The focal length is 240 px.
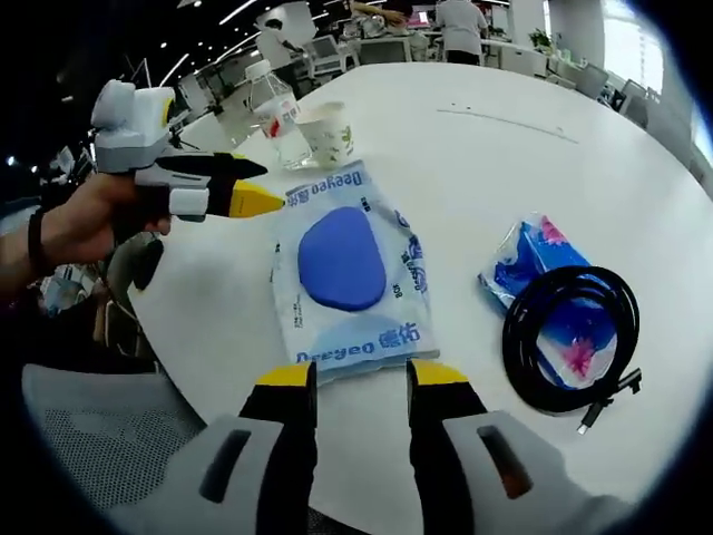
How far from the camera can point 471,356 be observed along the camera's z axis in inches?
5.64

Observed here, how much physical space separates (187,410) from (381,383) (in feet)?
0.661

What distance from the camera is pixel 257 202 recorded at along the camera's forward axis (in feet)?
0.554

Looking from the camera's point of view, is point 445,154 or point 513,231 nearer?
point 513,231

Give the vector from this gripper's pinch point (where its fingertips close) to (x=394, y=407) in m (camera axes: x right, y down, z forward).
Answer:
(0.012, 0.041, 0.009)

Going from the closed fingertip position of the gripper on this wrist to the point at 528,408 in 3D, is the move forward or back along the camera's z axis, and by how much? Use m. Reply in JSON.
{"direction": "back", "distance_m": 0.019}

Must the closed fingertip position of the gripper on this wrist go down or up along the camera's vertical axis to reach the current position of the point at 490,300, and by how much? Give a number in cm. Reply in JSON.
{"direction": "up", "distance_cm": 2.7}

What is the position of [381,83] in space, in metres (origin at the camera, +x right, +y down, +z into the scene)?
(0.062, -0.520, 0.530)

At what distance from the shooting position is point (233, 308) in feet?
0.697

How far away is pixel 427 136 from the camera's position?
30.4cm

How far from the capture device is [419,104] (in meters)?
0.385

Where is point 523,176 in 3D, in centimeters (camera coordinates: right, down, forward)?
(19.8, -10.6, 22.2)

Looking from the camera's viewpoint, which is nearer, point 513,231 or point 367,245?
point 513,231

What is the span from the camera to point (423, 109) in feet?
1.198

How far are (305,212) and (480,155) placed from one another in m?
0.234

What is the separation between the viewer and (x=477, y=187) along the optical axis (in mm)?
226

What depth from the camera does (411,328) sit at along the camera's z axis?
0.156 metres

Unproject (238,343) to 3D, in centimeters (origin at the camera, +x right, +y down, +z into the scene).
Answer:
(-11.2, 7.4, 18.9)

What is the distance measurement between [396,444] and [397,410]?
0.025 metres

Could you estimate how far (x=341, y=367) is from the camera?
0.144 m

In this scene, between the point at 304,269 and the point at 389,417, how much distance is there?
0.140 metres

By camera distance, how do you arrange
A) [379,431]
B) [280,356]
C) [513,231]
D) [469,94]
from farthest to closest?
1. [469,94]
2. [280,356]
3. [513,231]
4. [379,431]

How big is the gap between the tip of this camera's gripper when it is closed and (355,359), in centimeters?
2.4

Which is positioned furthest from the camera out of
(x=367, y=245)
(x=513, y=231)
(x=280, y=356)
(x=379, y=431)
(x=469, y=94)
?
(x=469, y=94)

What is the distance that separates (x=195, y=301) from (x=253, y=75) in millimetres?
292

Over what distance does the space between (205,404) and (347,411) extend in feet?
0.469
